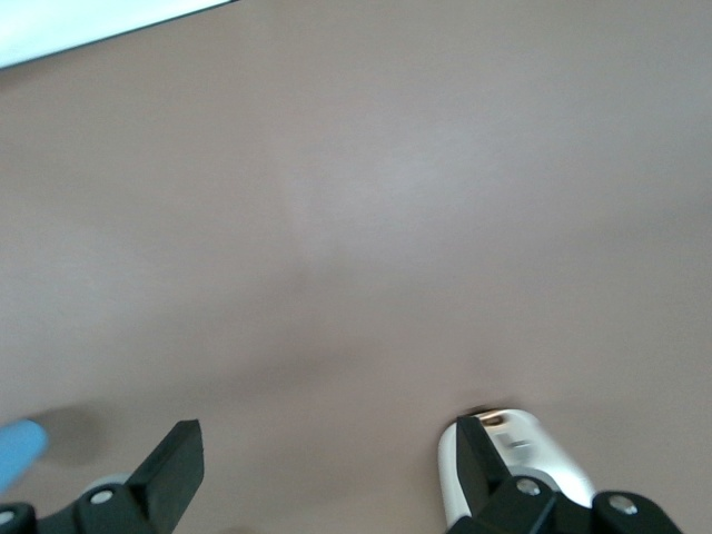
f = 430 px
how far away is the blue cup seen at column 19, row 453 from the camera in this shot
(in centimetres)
Its depth is about 54.2 centimetres.

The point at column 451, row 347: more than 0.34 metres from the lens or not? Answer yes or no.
Yes

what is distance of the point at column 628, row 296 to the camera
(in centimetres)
Close to 58.6 centimetres.

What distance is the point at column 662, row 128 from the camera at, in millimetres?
Looks like 561 millimetres.

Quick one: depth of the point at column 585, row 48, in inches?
The camera is 21.6 inches from the point at column 585, row 48.

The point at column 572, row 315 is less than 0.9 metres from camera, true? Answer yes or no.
Yes

